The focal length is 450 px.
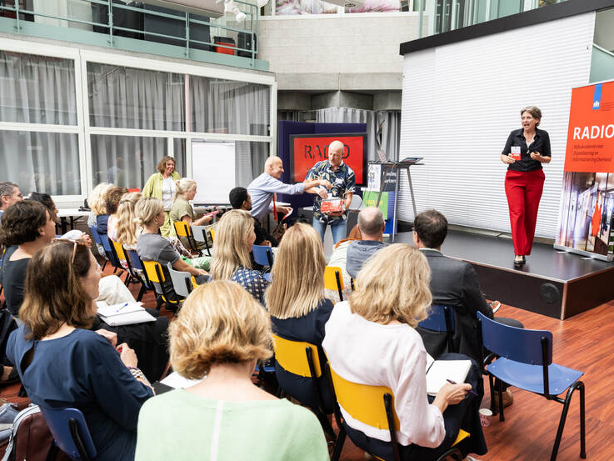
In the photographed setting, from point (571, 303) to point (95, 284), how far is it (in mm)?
4240

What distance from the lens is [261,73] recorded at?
856 cm

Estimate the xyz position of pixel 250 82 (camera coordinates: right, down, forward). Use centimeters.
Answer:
(-107, -282, 846)

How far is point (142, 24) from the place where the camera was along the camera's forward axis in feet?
25.4

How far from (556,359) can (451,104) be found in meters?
5.10

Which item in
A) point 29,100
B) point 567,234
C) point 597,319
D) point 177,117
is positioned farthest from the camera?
point 177,117

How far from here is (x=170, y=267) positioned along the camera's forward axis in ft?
11.5

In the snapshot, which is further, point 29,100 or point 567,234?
point 29,100

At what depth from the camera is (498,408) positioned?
2.76m

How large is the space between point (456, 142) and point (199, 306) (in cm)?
711

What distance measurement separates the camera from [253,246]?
13.6ft

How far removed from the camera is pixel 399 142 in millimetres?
9690

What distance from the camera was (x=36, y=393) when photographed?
4.83 ft

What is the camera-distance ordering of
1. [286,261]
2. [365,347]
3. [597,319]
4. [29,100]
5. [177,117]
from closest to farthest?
[365,347] < [286,261] < [597,319] < [29,100] < [177,117]

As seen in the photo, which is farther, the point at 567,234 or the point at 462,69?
the point at 462,69

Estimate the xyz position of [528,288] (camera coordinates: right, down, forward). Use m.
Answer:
(2.25, 0.59, 4.50)

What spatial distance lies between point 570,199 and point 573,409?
3477 millimetres

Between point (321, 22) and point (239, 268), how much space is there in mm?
7897

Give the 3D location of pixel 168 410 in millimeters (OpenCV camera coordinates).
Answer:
(-280, 365, 906)

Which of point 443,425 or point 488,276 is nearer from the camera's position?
point 443,425

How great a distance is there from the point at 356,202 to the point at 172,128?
3569 mm

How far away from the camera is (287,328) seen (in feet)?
6.70

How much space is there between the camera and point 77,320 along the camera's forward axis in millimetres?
1625
